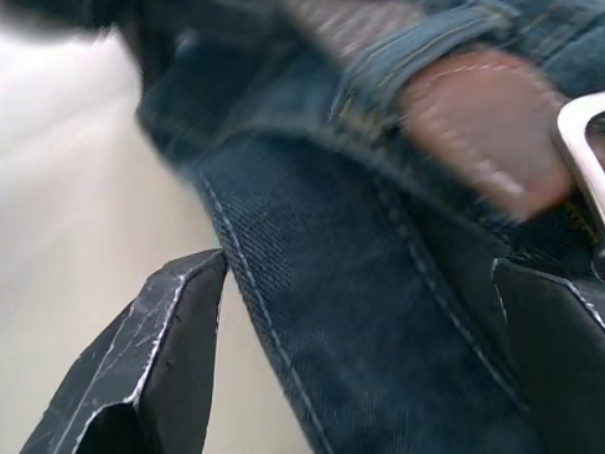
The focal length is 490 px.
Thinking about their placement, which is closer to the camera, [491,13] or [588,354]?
[588,354]

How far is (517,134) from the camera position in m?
0.092

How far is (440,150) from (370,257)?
3.5 centimetres

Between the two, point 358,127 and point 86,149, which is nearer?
point 358,127

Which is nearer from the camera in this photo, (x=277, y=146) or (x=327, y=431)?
(x=327, y=431)

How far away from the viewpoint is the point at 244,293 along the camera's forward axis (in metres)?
0.119

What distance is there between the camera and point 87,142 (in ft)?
0.729

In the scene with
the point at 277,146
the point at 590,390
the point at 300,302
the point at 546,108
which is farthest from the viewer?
the point at 277,146

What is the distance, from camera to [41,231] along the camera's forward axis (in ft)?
0.689

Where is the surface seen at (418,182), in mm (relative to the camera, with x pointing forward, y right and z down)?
(106, 26, -10)

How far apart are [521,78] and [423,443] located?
0.254ft

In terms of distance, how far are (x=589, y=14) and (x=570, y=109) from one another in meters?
0.043

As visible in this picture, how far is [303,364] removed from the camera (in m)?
0.109

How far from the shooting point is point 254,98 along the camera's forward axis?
0.145 metres

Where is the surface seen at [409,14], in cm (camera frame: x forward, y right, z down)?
(11.0, 2.5, -4.9)

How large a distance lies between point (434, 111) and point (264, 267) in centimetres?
5.4

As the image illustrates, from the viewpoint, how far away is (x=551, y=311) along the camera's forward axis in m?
0.080

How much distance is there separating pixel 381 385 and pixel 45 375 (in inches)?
4.92

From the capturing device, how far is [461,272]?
11.2 centimetres

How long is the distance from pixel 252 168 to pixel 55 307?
102 millimetres

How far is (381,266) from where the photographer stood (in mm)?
119

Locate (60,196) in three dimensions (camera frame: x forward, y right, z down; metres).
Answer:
(0.214, -0.103, -0.013)

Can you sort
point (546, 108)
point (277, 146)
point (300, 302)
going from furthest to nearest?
point (277, 146) → point (300, 302) → point (546, 108)
